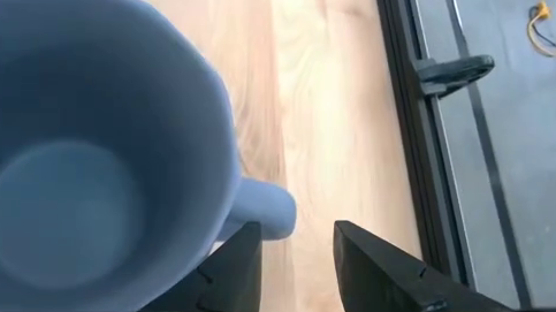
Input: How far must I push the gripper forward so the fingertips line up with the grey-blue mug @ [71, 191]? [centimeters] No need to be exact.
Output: 5 cm
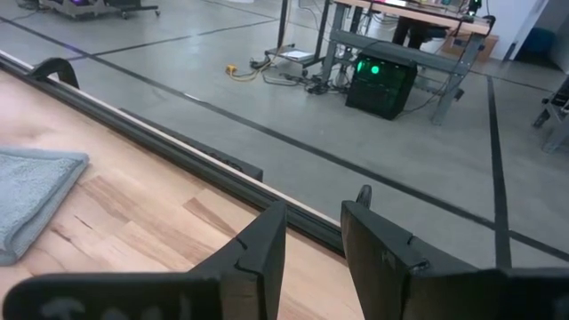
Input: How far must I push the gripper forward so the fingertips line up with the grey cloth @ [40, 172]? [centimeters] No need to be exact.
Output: 20 cm
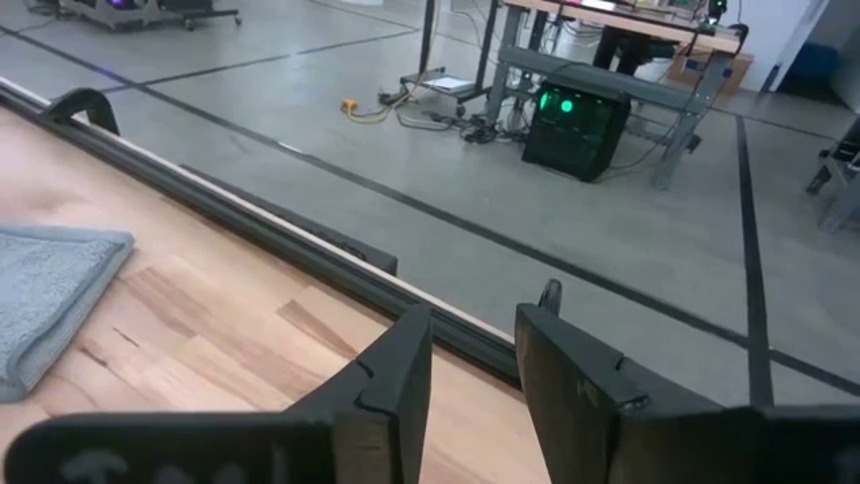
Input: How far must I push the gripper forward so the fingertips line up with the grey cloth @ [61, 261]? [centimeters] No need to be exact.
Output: 20 cm
